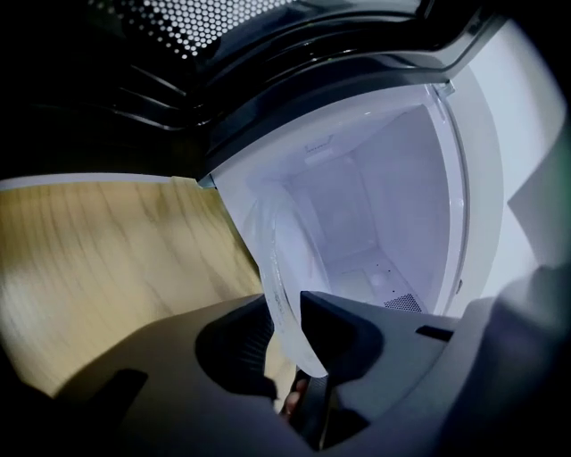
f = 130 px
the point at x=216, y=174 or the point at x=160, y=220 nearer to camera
the point at x=160, y=220
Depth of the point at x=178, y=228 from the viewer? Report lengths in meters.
about 0.09 meters
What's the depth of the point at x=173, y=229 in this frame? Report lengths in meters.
about 0.08 meters
